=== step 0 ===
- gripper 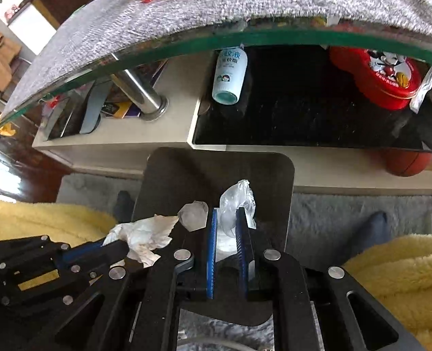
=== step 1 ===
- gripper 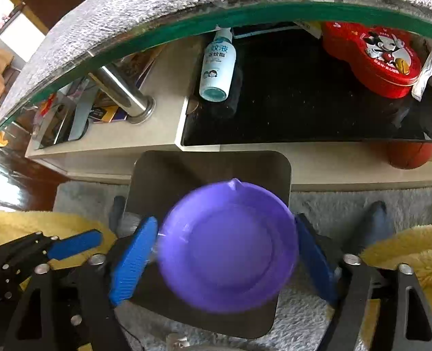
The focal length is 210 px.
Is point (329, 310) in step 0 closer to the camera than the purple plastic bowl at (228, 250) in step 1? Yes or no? Yes
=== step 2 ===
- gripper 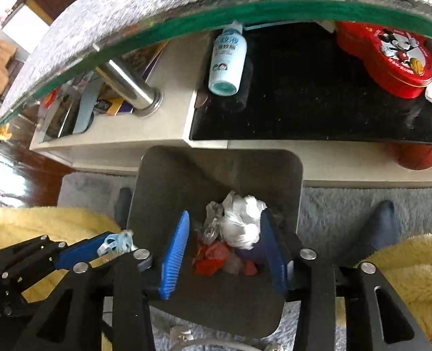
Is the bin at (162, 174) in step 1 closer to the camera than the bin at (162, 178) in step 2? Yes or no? Yes
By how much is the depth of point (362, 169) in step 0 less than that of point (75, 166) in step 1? 148 mm
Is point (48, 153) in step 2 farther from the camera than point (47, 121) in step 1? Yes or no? Yes
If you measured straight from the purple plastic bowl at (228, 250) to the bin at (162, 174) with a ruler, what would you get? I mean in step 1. About 155 mm
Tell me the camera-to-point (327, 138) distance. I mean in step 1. About 212 mm
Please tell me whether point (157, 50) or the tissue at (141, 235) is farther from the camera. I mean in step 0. The tissue at (141, 235)
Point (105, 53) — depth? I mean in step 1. About 107 mm
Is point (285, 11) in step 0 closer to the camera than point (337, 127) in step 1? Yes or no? Yes
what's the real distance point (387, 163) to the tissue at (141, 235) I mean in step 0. About 392 mm
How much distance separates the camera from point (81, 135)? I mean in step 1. About 327 mm
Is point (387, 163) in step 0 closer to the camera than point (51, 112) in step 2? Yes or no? Yes
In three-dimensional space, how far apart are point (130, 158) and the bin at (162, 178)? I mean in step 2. About 141 mm
